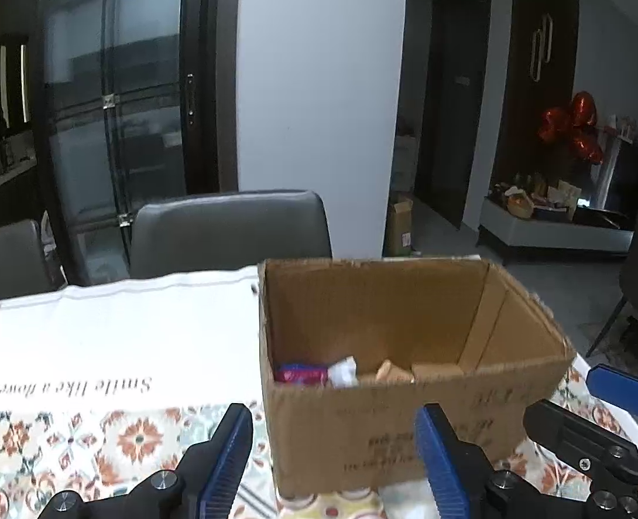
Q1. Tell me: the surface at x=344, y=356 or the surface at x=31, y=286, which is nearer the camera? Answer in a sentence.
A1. Weighing the surface at x=344, y=356 against the surface at x=31, y=286 for camera distance, the nearer is the surface at x=344, y=356.

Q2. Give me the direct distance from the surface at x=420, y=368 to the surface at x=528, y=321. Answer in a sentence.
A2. The direct distance between the surface at x=420, y=368 and the surface at x=528, y=321 works out to 15.0 centimeters.

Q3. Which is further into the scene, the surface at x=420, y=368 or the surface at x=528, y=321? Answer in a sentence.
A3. Measured from the camera, the farther of the surface at x=420, y=368 and the surface at x=528, y=321 is the surface at x=420, y=368.

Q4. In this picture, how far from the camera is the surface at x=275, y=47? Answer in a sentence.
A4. The distance from the camera to the surface at x=275, y=47 comes out to 110.1 centimeters.

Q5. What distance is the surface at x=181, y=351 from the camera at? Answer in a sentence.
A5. The surface at x=181, y=351 appears at a camera distance of 42.9 centimeters.

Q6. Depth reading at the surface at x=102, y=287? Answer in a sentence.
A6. From where the picture was taken, the surface at x=102, y=287 is about 56.5 centimeters away.

